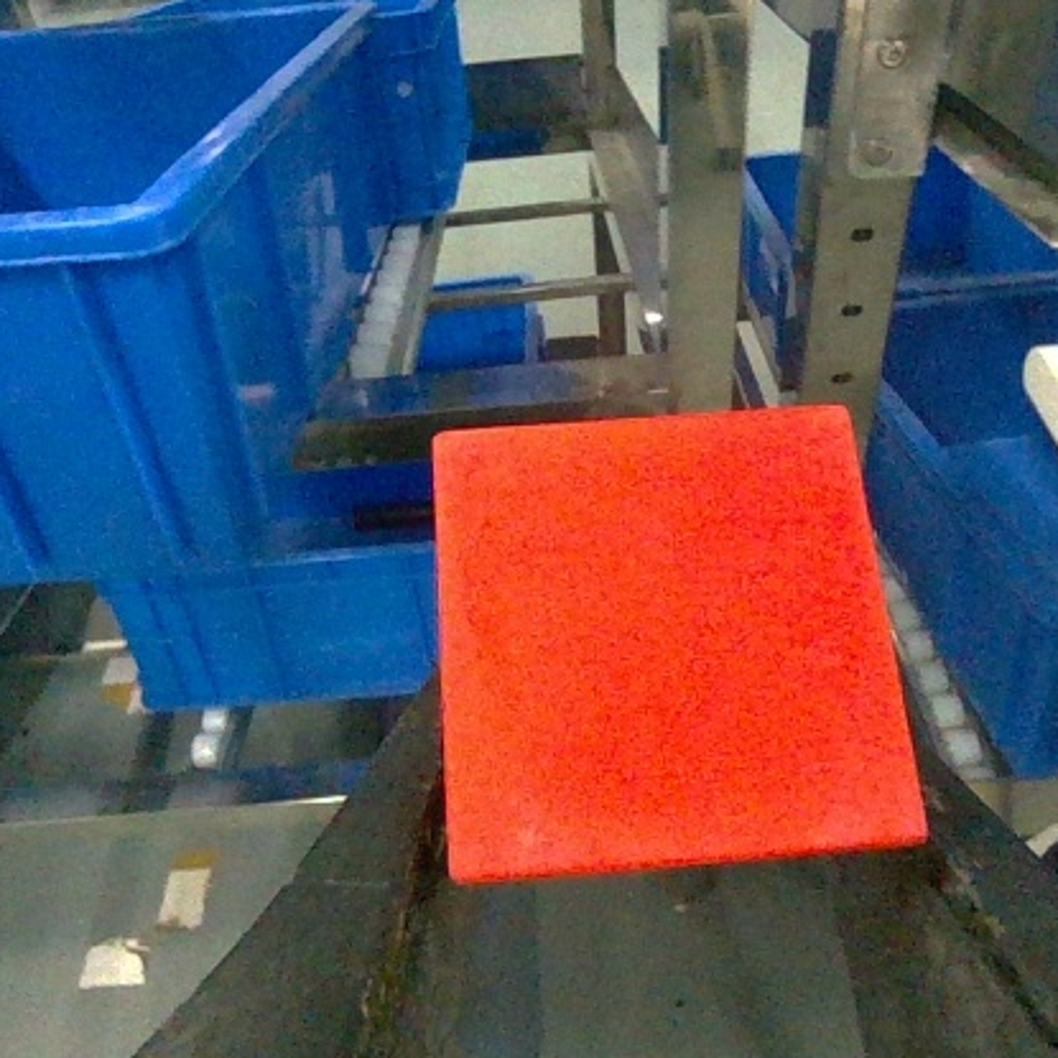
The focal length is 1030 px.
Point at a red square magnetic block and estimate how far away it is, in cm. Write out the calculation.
Position in the image: (671, 679)
Edges: (657, 420), (688, 865)
Apparent span = √((688 − 657)² + (865 − 420)²) = 446 px
Real span ≈ 3.2 cm
Depth = focal length × real span ÷ apparent span = 1030 × 3.2 ÷ 446 = 7.4 cm
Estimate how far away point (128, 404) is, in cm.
39.8
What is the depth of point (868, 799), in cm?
7.2
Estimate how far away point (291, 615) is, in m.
0.900
